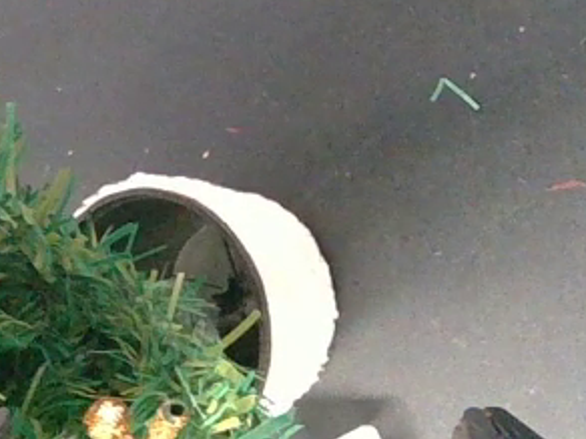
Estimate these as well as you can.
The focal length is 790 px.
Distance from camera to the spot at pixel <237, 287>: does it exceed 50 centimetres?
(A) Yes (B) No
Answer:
(B) No
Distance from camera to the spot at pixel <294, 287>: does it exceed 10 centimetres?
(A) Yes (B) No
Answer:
(A) Yes
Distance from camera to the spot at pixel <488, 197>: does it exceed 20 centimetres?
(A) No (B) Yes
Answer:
(B) Yes
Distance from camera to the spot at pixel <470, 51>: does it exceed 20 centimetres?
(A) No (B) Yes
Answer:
(B) Yes
